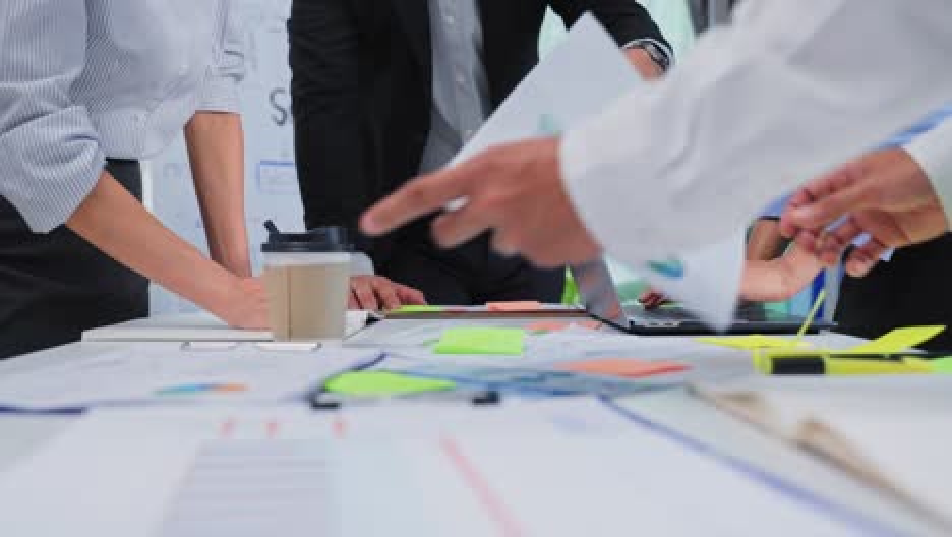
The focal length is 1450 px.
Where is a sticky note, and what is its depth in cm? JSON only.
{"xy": [623, 367], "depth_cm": 107.8}
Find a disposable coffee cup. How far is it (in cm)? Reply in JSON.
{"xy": [308, 283], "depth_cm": 131.9}
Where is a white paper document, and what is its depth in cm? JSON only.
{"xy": [580, 100], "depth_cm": 113.0}
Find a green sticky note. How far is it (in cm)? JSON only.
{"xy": [383, 383], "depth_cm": 100.8}
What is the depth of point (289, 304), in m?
1.322
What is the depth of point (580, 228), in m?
0.932
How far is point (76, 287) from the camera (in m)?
1.567
